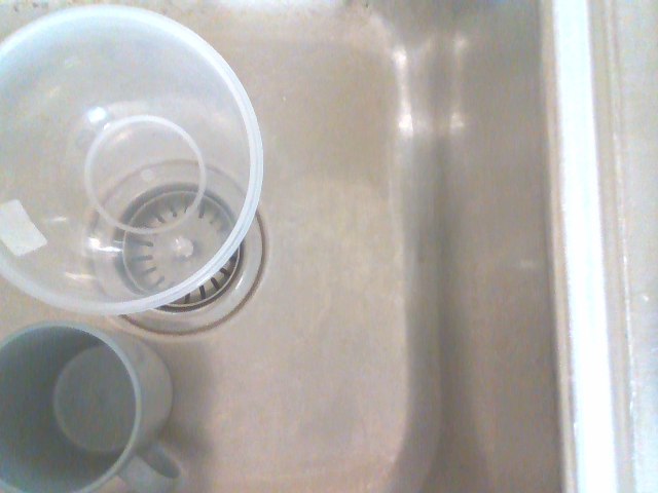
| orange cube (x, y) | not found |
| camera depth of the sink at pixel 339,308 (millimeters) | 417 |
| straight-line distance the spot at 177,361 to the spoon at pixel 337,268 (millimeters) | no spoon in this image |
